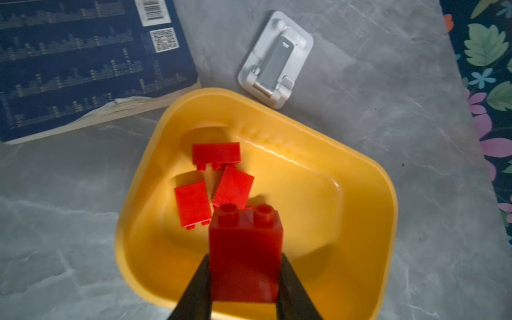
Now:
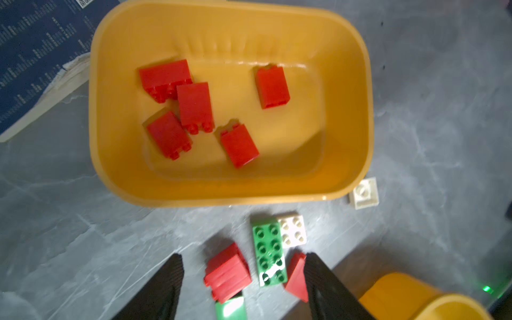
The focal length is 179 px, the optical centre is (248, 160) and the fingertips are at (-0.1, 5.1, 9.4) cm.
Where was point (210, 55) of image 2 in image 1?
[257, 140]
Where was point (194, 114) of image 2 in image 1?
[228, 196]
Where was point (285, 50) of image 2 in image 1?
[323, 164]
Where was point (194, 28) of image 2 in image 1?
[257, 123]
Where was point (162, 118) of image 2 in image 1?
[194, 186]
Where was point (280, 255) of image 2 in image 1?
out of view
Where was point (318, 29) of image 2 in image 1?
[360, 167]
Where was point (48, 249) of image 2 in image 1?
[5, 282]
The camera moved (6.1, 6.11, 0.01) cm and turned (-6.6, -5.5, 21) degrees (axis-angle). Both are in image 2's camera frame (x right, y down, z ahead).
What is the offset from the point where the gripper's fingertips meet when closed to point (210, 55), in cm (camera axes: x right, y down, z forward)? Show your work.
In image 1: (257, 140)
Lens distortion: small, but non-square pixels can throw off triangulation
Depth: about 20.8 cm
Right of the camera: about -4.3 cm
Down from the camera: about -11.4 cm
Offset = (right, down, depth) - fingertips = (-4.3, -11.4, 20.8) - (-0.1, 5.1, 9.4) = (-4.2, -16.5, 11.4) cm
Would the fingertips close on that exact spot? no
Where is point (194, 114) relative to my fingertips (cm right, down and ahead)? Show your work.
In image 1: (228, 196)
Lens distortion: small
Without the rotation = (228, 196) rotated by (6.6, 5.5, -21) degrees = (255, 177)
Parallax in y = 177 - 114 = 63 px
Pixels from centre = 177 - 160 = 17 px
Depth = (focal length * move down - pixels from centre * move ahead) / parallax = (179 * 6.11 - 17 * 0.01) / 63 = (1093.69 - 0.17) / 63 = 1093.52 / 63 = 17.4 cm
Right of the camera: about -5.2 cm
Down from the camera: about -4.2 cm
Offset = (right, down, depth) - fingertips = (-5.2, -4.2, 17.4) - (-0.1, 5.1, 9.4) = (-5.1, -9.3, 8.0) cm
Would the fingertips close on that exact spot? no
